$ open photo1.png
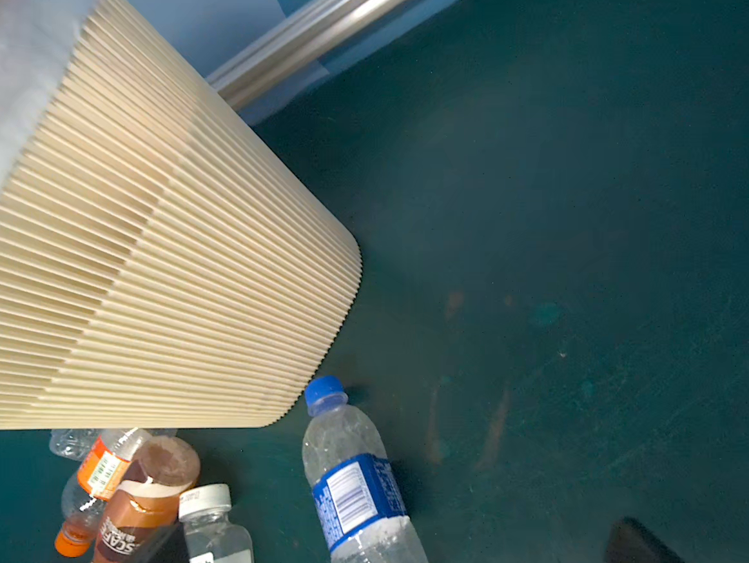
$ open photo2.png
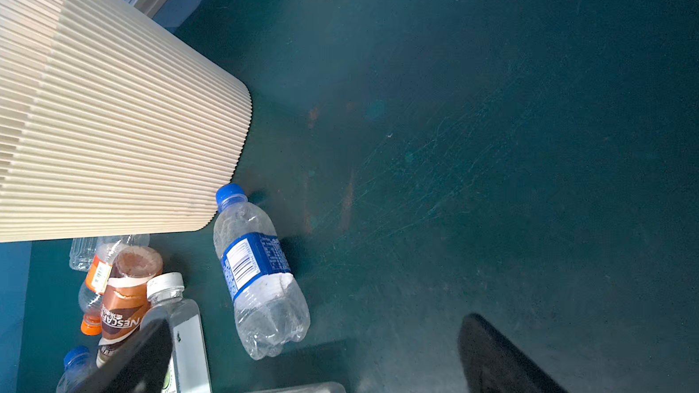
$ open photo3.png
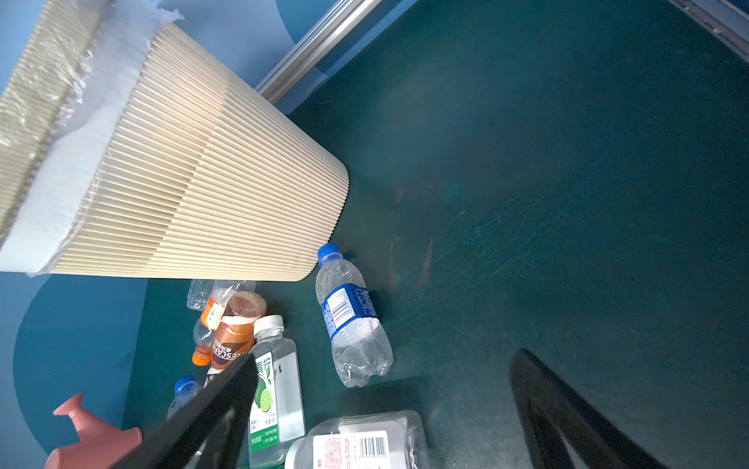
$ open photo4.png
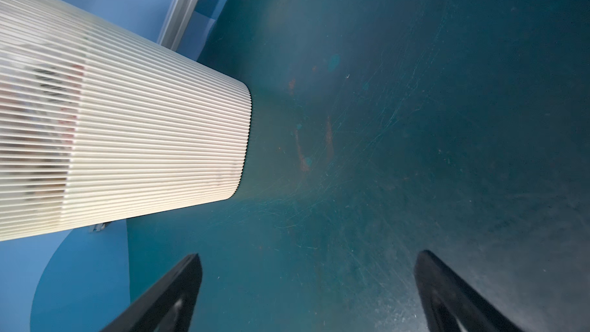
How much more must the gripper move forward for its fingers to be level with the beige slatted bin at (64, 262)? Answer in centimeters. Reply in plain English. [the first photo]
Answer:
The remaining forward travel before the fingers are even with the beige slatted bin at (64, 262) is 11.6cm.
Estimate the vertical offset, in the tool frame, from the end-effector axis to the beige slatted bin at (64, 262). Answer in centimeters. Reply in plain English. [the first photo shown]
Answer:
In the end effector frame, the vertical misalignment between the approach axis and the beige slatted bin at (64, 262) is 1.4cm up.
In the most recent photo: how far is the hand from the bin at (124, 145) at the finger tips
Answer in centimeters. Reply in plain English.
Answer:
The gap from the gripper tips to the bin at (124, 145) is around 23.2cm.
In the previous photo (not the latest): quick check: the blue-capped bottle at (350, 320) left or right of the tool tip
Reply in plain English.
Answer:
The lateral correction needed for the blue-capped bottle at (350, 320) is to the left.
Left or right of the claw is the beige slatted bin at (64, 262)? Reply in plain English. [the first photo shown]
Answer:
To bring the tool in line with the beige slatted bin at (64, 262), nudge it left.
